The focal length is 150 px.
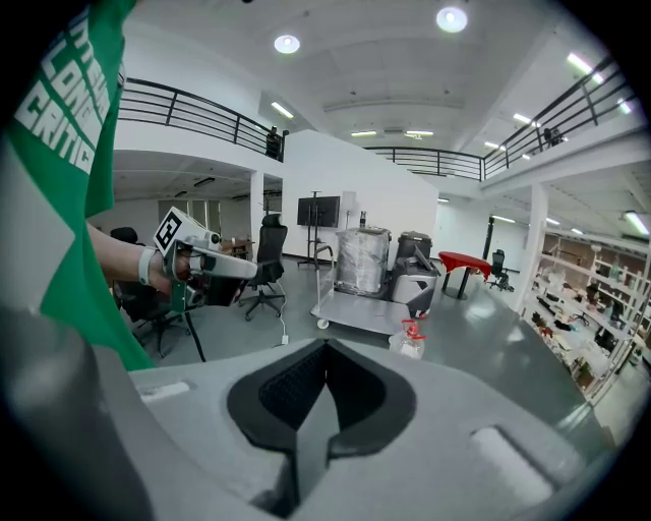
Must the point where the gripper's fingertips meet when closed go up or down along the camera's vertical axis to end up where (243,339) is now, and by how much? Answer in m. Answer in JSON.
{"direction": "down", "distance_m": 0.688}

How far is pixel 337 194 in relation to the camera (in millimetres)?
3400

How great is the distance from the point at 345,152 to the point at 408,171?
4.814 feet

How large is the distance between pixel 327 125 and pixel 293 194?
13.546 feet

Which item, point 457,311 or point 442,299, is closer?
point 457,311

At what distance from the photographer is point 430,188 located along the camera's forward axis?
252.6 cm

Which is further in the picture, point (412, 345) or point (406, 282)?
point (406, 282)

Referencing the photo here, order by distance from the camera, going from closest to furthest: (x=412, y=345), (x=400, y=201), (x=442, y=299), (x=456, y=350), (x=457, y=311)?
(x=412, y=345) < (x=456, y=350) < (x=457, y=311) < (x=442, y=299) < (x=400, y=201)

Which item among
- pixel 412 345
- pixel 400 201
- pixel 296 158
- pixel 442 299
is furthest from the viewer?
pixel 296 158

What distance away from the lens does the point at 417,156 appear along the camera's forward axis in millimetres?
3551

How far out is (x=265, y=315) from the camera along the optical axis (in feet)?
5.944

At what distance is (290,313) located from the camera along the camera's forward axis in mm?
1891

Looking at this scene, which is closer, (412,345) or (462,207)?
(412,345)

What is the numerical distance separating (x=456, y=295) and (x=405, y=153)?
162.21 inches

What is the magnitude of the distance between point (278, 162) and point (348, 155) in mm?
1918

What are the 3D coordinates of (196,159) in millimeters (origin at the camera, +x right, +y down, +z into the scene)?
(-2423, -2043, 2054)

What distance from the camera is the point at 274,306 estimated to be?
183.4cm

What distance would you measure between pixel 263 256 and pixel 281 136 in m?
3.948

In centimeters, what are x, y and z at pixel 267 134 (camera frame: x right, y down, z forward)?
(-153.1, -348.7, 318.3)

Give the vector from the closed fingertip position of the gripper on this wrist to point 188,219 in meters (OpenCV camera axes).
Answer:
(-0.218, -0.132, 0.093)

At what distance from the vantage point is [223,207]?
18.834ft

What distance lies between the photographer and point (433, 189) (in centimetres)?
250.5

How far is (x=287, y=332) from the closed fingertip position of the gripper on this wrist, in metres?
1.651

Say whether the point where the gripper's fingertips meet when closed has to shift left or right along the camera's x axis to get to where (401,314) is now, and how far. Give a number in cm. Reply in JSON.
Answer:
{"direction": "right", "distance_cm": 87.4}

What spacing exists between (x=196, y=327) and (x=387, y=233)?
8.766 feet

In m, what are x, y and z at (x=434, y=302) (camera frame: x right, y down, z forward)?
(1.808, 0.582, 2.207)

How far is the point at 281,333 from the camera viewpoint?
155.2 cm
